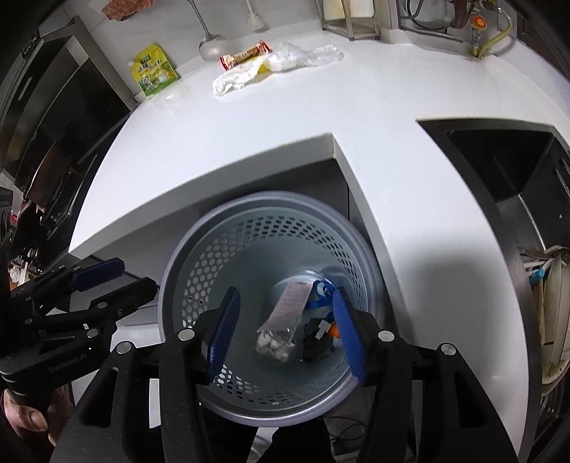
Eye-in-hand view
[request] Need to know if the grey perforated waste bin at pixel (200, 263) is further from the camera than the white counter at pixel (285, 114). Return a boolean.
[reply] True
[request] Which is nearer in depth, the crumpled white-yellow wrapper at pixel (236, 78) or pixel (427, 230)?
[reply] pixel (427, 230)
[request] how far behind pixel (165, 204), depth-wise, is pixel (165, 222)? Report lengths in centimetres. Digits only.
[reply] 6.1
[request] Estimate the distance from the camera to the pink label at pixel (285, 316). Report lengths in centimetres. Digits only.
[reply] 37.6
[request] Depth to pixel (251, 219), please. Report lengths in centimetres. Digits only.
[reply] 29.4
